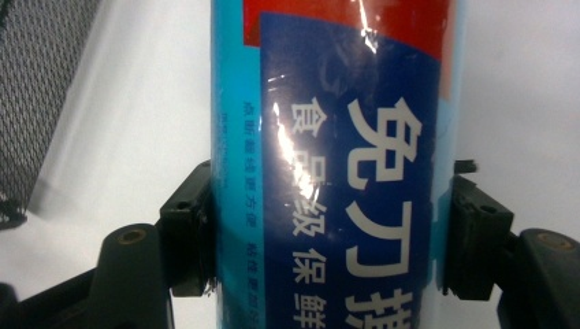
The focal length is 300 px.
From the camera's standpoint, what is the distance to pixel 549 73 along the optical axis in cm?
14.2

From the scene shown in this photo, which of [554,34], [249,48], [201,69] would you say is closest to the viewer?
[249,48]

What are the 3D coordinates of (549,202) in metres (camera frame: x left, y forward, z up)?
(-0.124, 0.141, -0.018)

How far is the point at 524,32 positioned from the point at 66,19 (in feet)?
0.875

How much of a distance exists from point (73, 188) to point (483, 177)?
10.38 inches

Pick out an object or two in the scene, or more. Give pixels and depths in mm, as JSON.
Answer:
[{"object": "tube", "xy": [328, 137], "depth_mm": 53}]

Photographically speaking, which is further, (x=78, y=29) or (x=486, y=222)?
(x=78, y=29)

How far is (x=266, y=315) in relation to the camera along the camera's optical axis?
0.060 metres

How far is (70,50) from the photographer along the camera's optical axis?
20.4cm

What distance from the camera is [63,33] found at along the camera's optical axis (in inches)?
7.67

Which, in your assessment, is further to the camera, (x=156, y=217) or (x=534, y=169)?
(x=156, y=217)

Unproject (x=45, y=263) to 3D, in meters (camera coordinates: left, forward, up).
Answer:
(0.182, 0.220, -0.074)

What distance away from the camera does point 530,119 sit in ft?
0.471

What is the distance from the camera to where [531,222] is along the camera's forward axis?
0.142 m

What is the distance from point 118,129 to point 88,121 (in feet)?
0.090

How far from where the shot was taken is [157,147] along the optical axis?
197 mm

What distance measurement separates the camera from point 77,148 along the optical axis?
0.215m
